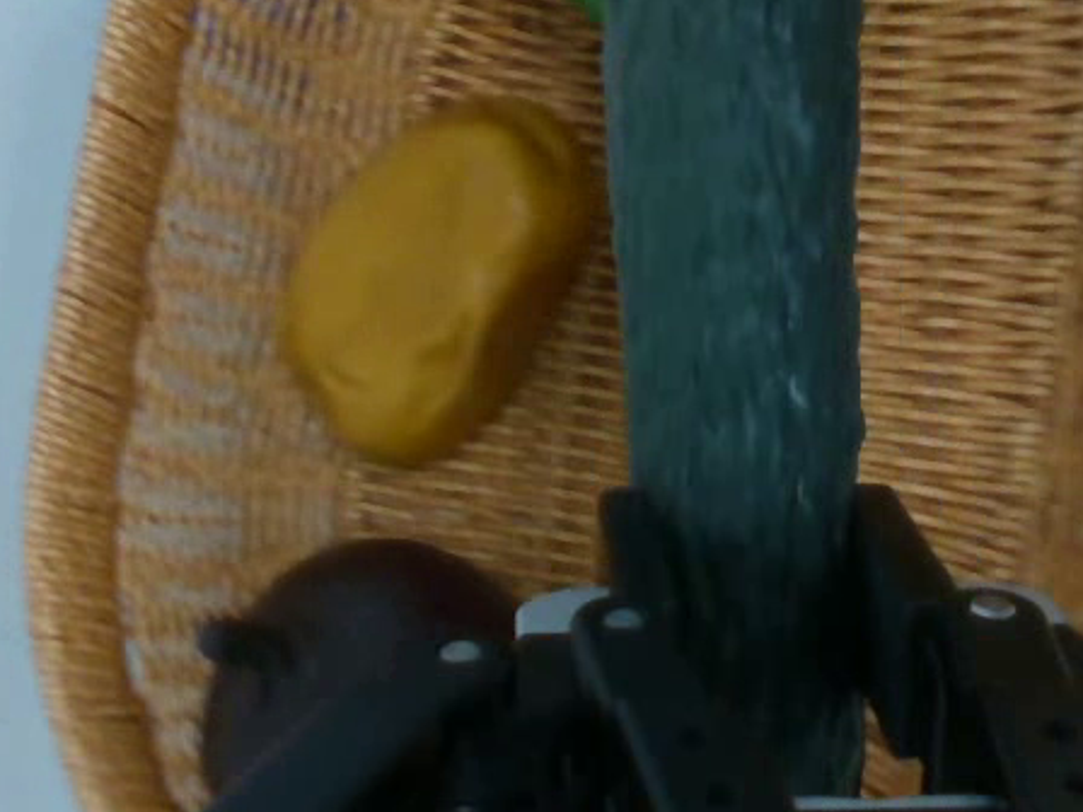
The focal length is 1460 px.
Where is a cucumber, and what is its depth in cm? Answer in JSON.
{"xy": [736, 240], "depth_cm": 17.6}
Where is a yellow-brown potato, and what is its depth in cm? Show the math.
Pixel: (436, 286)
Edges: (344, 445), (521, 99)
Size in pixels = sqrt((521 - 344)^2 + (445 - 99)^2) = 389 px
Real size: about 8.3 cm
Distance from the camera = focal length * real size / size in pixels = 1460 * 8.3 / 389 = 31.2 cm
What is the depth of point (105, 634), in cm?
32.9
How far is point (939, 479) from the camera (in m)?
0.289
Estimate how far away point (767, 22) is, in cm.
17.2
